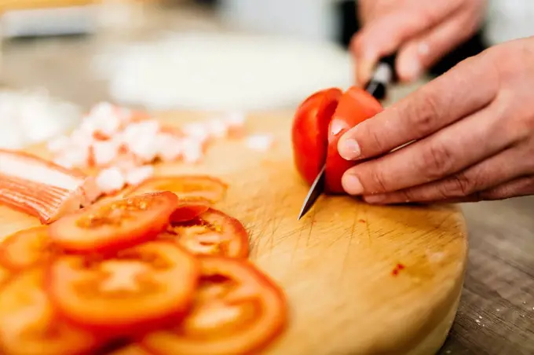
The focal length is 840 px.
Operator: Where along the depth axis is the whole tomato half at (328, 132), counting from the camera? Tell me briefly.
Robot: Close to 466 millimeters.
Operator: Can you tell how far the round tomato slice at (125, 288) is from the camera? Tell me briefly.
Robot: Approximately 363 millimeters.
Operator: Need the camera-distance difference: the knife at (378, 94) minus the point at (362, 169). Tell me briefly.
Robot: Around 80 millimeters deeper.
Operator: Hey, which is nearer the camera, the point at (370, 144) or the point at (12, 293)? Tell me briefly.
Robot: Closer: the point at (12, 293)
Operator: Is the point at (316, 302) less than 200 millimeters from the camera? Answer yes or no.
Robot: no
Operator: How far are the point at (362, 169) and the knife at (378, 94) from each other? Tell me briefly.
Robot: Roughly 95 millimeters in a straight line.
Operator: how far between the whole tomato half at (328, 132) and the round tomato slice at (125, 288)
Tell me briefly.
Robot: roughly 158 millimeters
